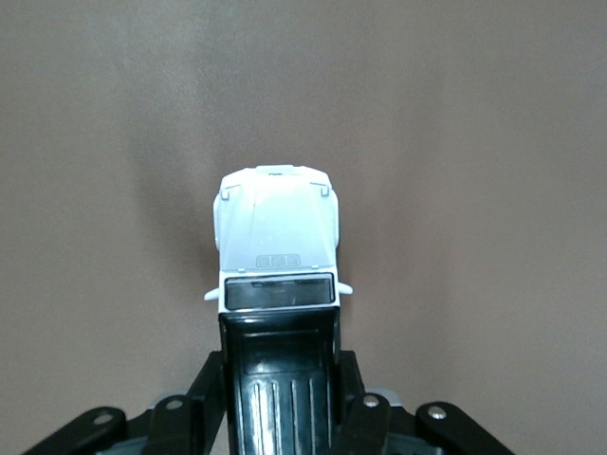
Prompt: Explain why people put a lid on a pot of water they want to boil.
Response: A lid traps heat and steam, so the water boils faster.

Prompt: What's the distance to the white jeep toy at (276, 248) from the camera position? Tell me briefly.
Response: Roughly 14.0 cm.

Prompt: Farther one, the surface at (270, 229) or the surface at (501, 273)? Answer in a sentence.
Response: The more distant is the surface at (501, 273).

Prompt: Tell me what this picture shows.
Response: A white and black toy vehicle sits between the black jaws of a gripper, above a plain brownish-grey surface.

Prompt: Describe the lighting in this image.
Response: The lighting is rather dim and uneven, with soft shadows on the surface.

